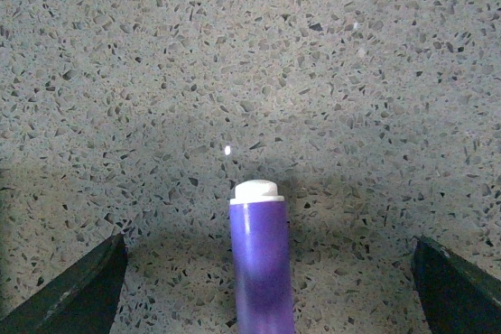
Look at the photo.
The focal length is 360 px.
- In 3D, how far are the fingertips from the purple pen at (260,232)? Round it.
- The fingertips are 1 cm from the purple pen at (260,232).
